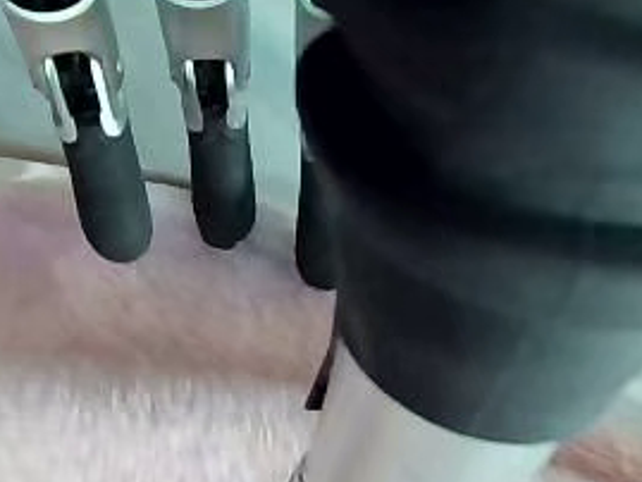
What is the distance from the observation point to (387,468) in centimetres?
9.1

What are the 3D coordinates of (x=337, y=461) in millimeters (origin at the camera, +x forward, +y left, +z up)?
(98, -2, -30)

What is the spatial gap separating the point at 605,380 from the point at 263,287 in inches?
3.73

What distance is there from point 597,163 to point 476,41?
0.046 ft

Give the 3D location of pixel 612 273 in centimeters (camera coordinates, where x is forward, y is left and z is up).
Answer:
(6.1, -2.5, -0.3)

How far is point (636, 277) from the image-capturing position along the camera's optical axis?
0.061 meters

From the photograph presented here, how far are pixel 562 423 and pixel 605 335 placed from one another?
0.017 m

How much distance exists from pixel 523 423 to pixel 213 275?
9.2cm

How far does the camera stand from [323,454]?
101 millimetres

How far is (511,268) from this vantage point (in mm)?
63

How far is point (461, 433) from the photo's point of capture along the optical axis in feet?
0.268

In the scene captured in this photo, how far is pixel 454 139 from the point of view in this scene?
0.062 meters

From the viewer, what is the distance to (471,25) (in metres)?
0.054

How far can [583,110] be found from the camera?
55 millimetres

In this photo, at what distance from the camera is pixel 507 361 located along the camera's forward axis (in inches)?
2.79

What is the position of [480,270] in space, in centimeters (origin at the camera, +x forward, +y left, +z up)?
(6.4, -1.4, -0.3)
